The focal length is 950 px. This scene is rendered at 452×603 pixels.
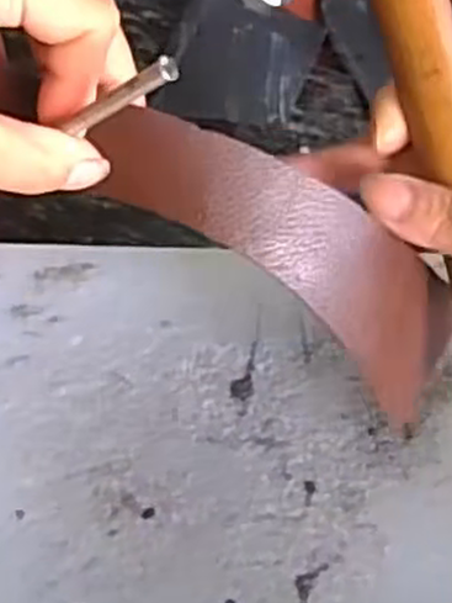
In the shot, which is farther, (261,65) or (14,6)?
(261,65)

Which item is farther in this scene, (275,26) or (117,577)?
(275,26)

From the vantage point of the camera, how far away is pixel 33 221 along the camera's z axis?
0.480 m

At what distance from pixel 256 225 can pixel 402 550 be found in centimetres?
17.0

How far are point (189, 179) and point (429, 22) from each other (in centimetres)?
9.6

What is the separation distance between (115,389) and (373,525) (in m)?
0.122

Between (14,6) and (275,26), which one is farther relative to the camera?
(275,26)

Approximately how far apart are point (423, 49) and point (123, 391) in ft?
0.651

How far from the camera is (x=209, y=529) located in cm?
40.1

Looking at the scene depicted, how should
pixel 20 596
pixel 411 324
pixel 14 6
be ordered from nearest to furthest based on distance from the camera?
pixel 14 6, pixel 411 324, pixel 20 596

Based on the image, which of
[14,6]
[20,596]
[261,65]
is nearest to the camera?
[14,6]

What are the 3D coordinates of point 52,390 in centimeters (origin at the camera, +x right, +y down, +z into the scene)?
(-7.5, 3.8, 42.1)

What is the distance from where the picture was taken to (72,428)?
1.361 ft

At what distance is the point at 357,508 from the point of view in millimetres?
403

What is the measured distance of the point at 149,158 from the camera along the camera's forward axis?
295 mm

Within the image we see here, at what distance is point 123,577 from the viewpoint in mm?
395

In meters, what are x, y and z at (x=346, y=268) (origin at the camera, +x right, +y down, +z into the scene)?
(0.039, -0.011, 0.312)

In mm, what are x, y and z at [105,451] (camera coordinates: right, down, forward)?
(-51, 62, 411)

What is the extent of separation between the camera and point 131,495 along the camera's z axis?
40.6 cm

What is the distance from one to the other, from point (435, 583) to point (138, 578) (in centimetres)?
11.8

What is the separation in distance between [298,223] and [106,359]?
15.1 cm

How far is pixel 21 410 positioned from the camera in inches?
16.44

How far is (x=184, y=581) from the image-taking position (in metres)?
0.394
